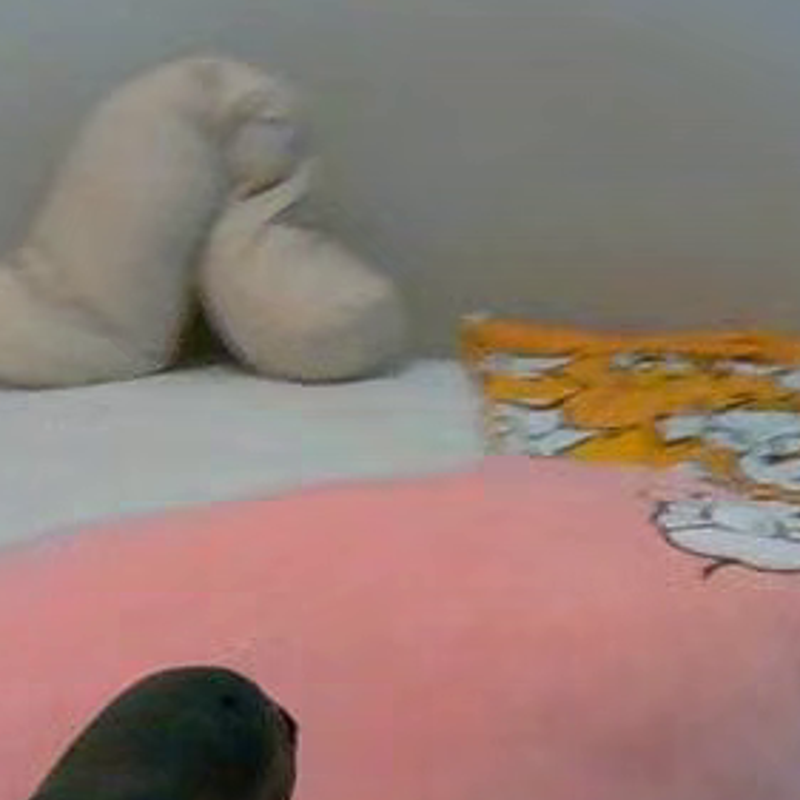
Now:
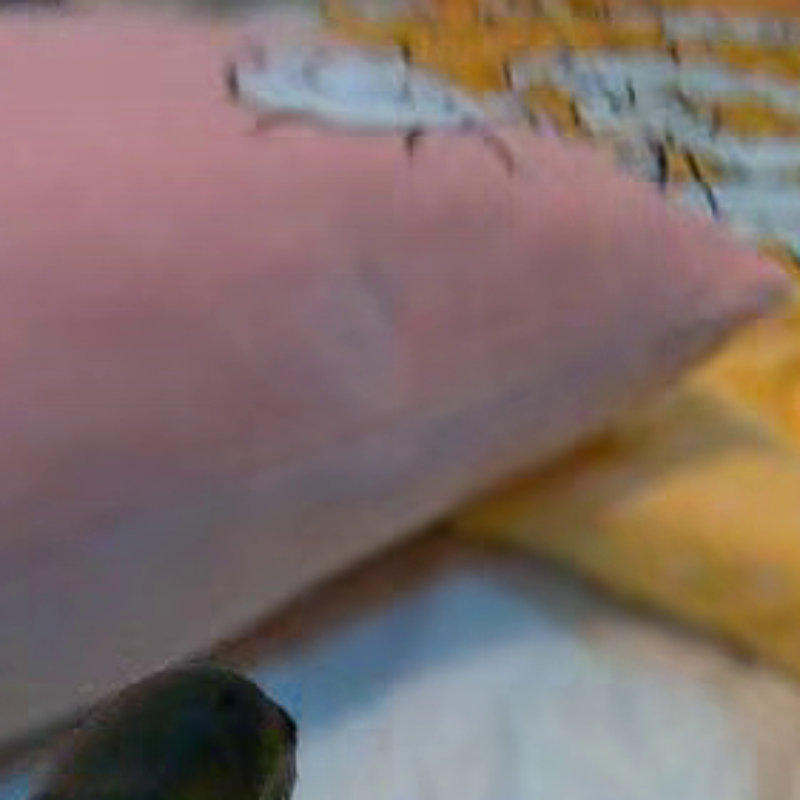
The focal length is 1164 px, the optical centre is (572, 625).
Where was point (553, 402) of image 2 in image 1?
out of view
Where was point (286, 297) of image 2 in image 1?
[757, 725]
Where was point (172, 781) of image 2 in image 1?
on the gripper
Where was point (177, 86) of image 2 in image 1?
[615, 531]
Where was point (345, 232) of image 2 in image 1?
[794, 663]
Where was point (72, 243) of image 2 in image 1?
[594, 687]
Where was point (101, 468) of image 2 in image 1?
out of view
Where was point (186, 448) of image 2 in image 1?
out of view
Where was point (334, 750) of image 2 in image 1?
out of view
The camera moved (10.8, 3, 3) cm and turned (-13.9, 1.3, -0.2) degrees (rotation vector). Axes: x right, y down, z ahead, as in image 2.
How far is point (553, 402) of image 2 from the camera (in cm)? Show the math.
Match in image 1: out of view, so can't triangulate
Depth by eye: about 31.8 cm
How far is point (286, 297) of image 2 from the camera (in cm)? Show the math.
Match in image 1: (757, 725)
Lens distortion: small
Without the rotation = (757, 725) rotated by (13.9, -1.3, 0.2) degrees = (732, 442)
Disparity in x = 732 - 286 = 446 px
Pixels from centre = 732 - 572 = 160 px
Depth = (focal length * move right - pixels from centre * move ahead) / disparity = (1164 * 10.8 - 160 * 3) / 446 = (12571.2 - 480) / 446 = 12091.2 / 446 = 27.1 cm
